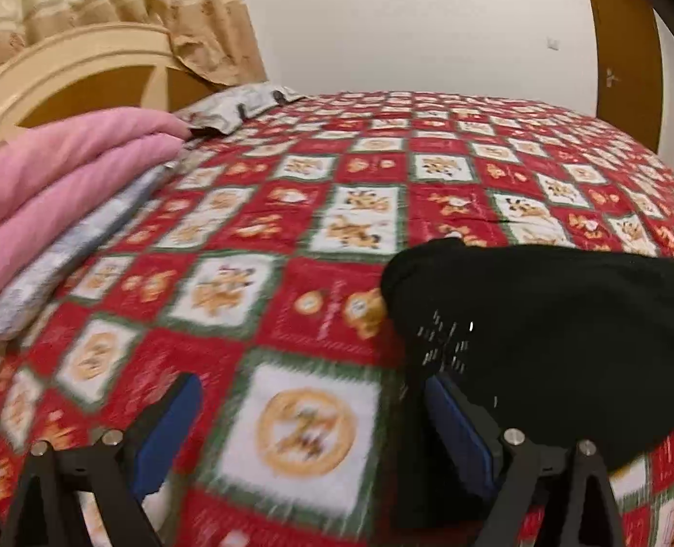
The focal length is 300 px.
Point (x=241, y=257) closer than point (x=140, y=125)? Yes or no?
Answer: Yes.
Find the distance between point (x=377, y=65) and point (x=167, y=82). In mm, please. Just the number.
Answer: 1354
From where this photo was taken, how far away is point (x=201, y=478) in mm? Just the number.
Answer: 118
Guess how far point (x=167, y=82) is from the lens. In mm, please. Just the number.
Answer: 819
